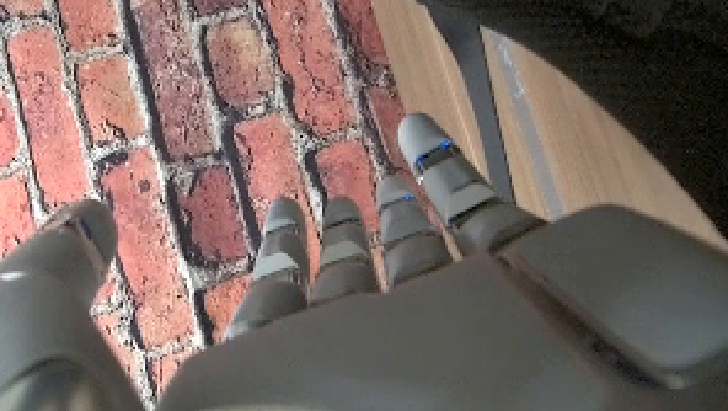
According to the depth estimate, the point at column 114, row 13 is 52.3 cm from the camera.
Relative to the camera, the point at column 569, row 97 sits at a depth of 24.6 cm.
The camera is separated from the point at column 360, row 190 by 54.0 cm.
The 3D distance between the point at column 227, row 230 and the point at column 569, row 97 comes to 35.4 cm.
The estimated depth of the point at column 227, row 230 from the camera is 51.9 cm.
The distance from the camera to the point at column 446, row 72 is 39.6 cm.
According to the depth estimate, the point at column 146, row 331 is 50.3 cm from the camera.
